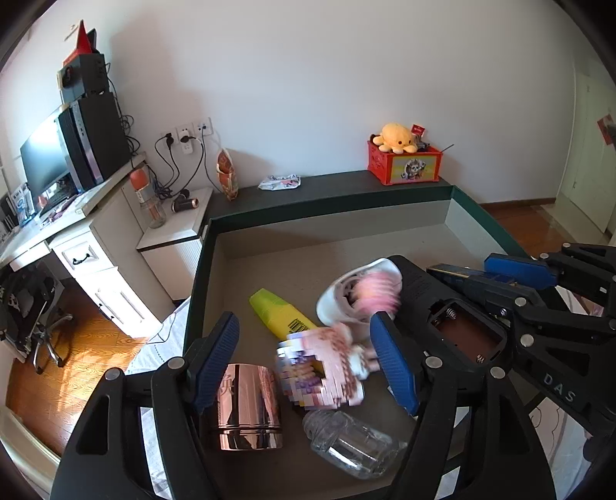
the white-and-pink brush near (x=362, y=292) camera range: 14.0 cm
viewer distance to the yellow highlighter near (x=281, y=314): 17.5 cm
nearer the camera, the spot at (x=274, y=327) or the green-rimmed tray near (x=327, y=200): the spot at (x=274, y=327)
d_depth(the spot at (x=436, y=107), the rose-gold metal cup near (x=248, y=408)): 86.2 cm
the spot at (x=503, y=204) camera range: 148.6 cm
